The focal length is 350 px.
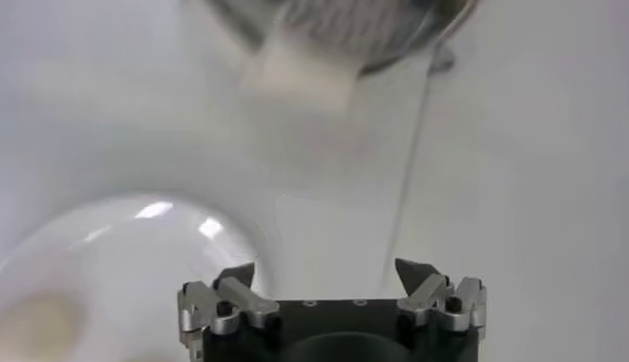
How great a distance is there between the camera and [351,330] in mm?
143

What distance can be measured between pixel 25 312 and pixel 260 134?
33.9 cm

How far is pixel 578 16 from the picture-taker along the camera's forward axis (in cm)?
67.4

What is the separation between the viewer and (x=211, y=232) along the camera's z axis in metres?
0.439

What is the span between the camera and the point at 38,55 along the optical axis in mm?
377

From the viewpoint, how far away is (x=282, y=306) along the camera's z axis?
15.8cm

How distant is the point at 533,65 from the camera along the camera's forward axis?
0.644 m

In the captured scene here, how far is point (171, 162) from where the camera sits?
433 mm

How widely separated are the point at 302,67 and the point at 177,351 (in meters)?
0.392

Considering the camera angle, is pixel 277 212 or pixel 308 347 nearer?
pixel 308 347

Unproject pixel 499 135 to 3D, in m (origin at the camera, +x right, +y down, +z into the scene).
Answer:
(0.332, -0.081, 0.626)

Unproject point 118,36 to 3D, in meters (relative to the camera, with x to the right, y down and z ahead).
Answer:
(-0.230, -0.169, 0.405)

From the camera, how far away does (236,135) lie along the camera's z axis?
462 millimetres

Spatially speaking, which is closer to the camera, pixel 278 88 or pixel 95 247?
pixel 278 88

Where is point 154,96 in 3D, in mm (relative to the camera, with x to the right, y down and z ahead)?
(-195, -103, 422)

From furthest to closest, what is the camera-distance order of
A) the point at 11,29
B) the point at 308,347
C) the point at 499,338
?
the point at 499,338 → the point at 11,29 → the point at 308,347

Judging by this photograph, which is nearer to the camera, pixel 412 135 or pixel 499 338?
pixel 412 135

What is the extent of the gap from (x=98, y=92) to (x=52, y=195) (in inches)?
5.10

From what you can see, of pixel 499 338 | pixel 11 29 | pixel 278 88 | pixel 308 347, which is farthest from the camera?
pixel 499 338

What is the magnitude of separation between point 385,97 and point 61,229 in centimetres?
46.3

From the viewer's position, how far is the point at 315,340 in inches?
5.27

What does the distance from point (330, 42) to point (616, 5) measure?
2.369 ft

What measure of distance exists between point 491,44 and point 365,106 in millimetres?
274
